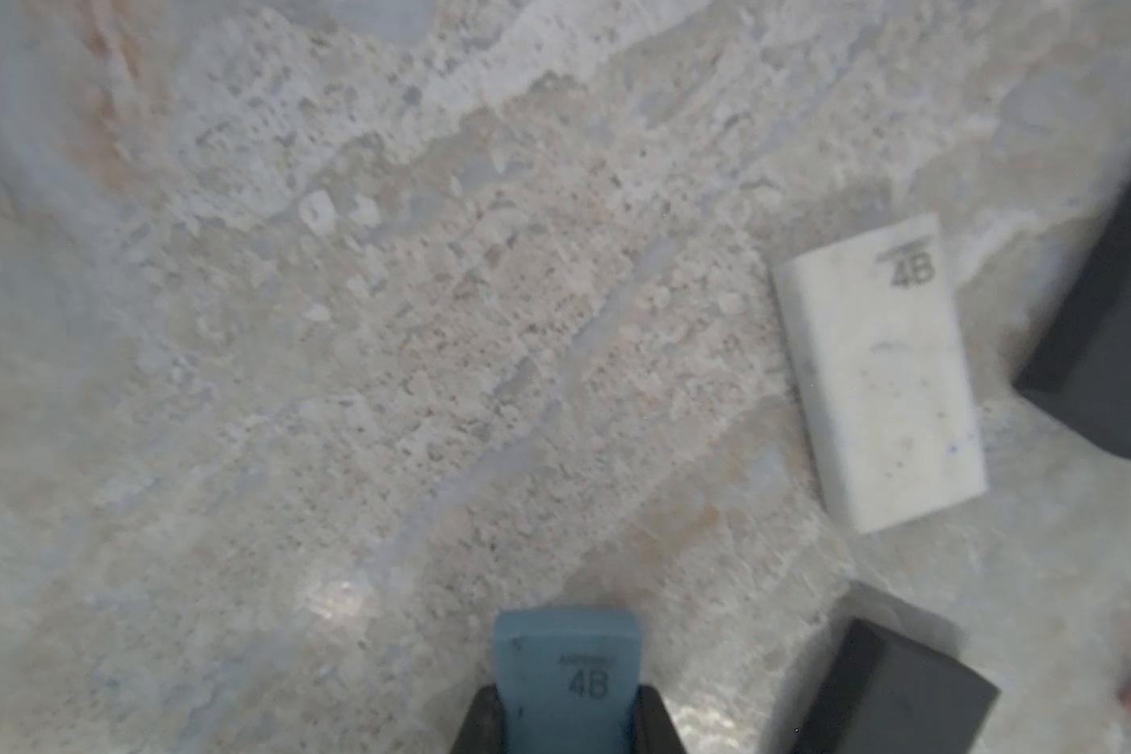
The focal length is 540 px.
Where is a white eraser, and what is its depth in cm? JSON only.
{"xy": [865, 295], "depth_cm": 8.5}
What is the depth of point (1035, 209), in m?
0.094
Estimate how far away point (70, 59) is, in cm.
8.3
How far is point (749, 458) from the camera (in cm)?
9.6
